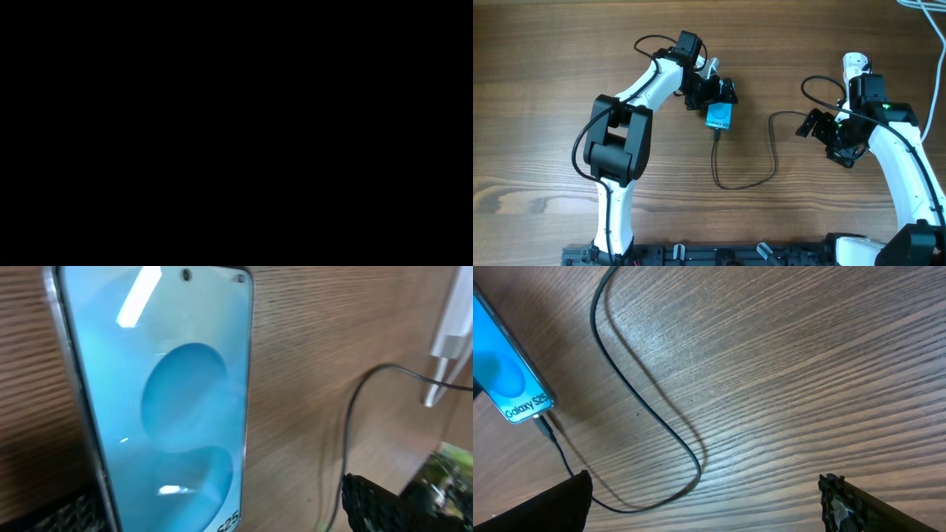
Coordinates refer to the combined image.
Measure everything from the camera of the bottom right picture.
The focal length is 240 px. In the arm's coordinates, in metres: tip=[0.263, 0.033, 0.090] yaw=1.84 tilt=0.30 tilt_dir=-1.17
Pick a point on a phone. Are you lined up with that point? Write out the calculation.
Phone: pixel (503, 377)
Going straight down, the gripper lands at: (747, 386)
Error right in the picture ≈ -0.256 m
Error up in the picture ≈ -0.022 m (measured in the arm's xy plane; from this camera angle, the point appears above the landing spot)
Picture right, in the arm's axes = (cos(yaw), sin(yaw)) = (cos(1.84), sin(1.84)) = (-0.266, 0.964)
Picture up, in the arm's axes = (-sin(yaw), cos(yaw)) = (-0.964, -0.266)
Move = error right * picture right + error up * picture up = -0.256 * (-0.266, 0.964) + (-0.022) * (-0.964, -0.266) = (0.089, -0.241) m
Target = tip + move = (0.263, 0.033) + (0.089, -0.241) = (0.352, -0.208) m
Distance to move = sqrt(0.089^2 + (-0.241)^2) = 0.257 m
Lined up (within 0.02 m)? 0.257 >= 0.02, so no
